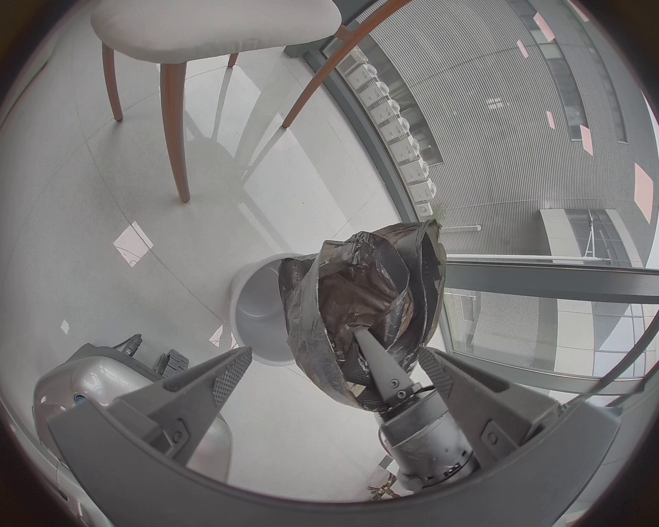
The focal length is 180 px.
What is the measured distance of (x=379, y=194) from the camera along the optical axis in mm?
815

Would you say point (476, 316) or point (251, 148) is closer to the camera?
point (251, 148)

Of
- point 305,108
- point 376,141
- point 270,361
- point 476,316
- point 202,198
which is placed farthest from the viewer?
point 476,316

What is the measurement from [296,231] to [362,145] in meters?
0.563

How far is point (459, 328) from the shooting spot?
1367mm

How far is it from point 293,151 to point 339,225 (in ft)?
1.027

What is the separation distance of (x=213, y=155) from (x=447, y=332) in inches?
80.57

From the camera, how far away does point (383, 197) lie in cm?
83.3

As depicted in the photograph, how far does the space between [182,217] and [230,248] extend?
0.503 feet

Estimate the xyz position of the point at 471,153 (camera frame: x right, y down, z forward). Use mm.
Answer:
(592, -460, 537)

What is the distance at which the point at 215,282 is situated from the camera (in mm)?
420

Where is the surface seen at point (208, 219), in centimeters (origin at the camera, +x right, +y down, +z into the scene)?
(-31.6, -11.7, 40.4)

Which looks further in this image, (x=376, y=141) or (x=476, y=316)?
(x=476, y=316)

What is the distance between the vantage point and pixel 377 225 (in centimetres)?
81.1

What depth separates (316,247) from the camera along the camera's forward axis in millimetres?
618

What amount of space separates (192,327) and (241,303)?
15.1 centimetres

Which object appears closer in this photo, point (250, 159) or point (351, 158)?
point (250, 159)

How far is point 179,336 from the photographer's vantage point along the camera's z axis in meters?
0.357

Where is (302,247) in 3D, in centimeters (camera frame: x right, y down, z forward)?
(-8.6, -5.6, 58.3)

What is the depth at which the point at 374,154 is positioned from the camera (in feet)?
2.478

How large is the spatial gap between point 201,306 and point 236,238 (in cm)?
20.7

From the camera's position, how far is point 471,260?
0.881 m

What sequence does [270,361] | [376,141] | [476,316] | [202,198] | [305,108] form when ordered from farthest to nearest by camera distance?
[476,316] > [376,141] > [305,108] > [202,198] > [270,361]
